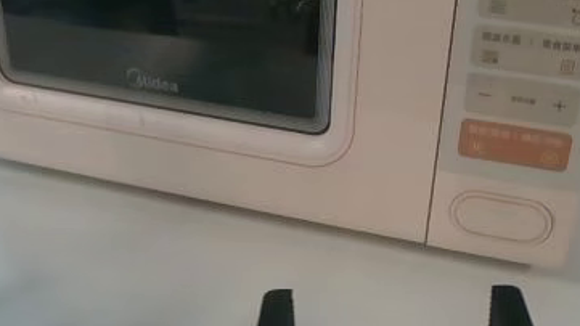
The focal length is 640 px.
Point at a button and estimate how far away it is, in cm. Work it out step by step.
Location: (502, 215)
Edge pixels: (450, 210), (551, 225)
Size in pixels = sqrt((551 - 450)^2 + (225 - 210)^2) = 102 px
Actual size ≈ 5.7 cm
Depth = focal length * actual size / size in pixels = 640 * 5.7 / 102 = 35.8 cm
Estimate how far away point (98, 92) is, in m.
0.40
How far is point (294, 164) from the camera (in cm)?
37.9
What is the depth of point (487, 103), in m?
0.34
